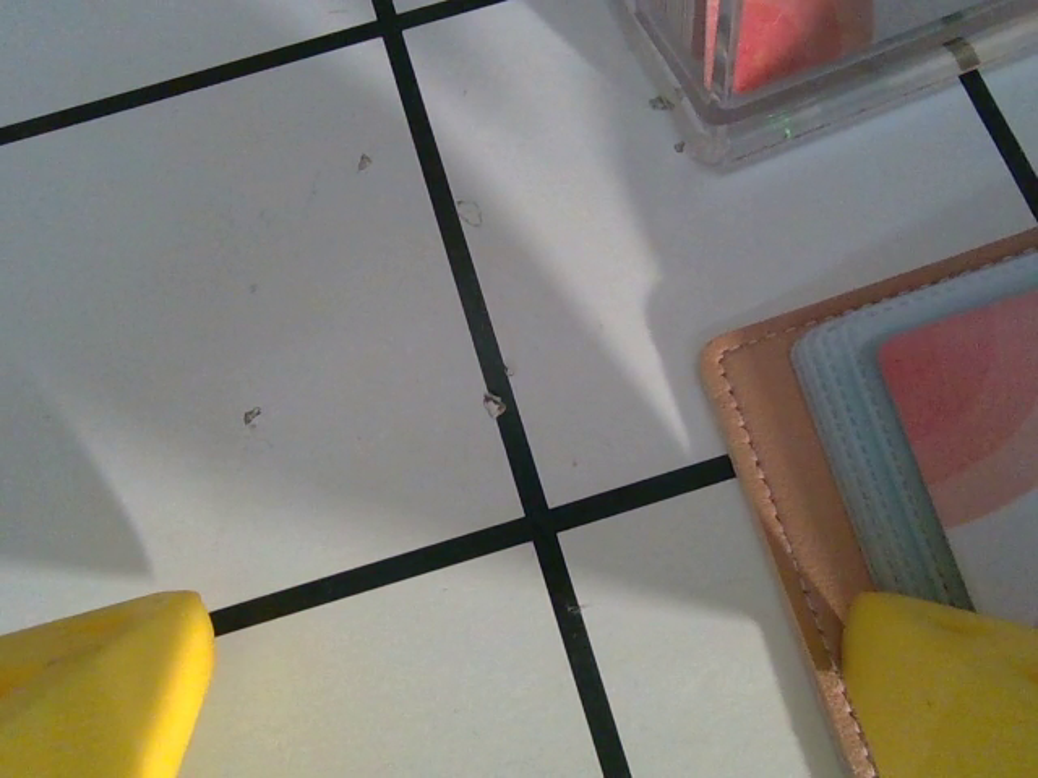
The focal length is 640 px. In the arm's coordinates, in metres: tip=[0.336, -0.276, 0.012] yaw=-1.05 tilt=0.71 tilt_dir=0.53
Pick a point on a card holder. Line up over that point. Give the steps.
Card holder: at (748, 371)
Spot straight below the gripper: (525, 621)
Offset right in the picture ≈ 0.036 m
Offset up in the picture ≈ 0.039 m
Picture right, in the arm's axes = (cos(yaw), sin(yaw)) = (cos(-1.05), sin(-1.05)) = (0.498, -0.867)
Picture up, in the arm's axes = (-sin(yaw), cos(yaw)) = (0.867, 0.498)
Move = offset right · picture right + offset up · picture up = 0.036 · (0.498, -0.867) + 0.039 · (0.867, 0.498) = (0.052, -0.012) m
New position = tip + move = (0.336, -0.276) + (0.052, -0.012) = (0.388, -0.288) m
Length of the move = √(0.052² + (-0.012)²) = 0.053 m
Lined up already (within 0.02 m)? 0.053 ≥ 0.02, so no
